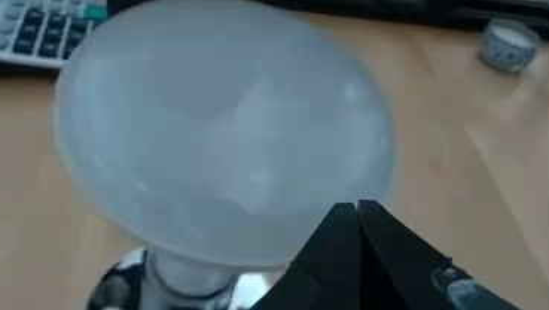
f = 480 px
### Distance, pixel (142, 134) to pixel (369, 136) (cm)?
6

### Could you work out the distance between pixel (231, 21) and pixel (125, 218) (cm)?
6

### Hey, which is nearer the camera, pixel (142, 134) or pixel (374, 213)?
pixel (374, 213)

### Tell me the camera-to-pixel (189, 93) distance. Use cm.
13

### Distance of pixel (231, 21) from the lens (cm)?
14

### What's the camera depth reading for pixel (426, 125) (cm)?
42

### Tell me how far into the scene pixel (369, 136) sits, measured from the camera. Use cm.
13

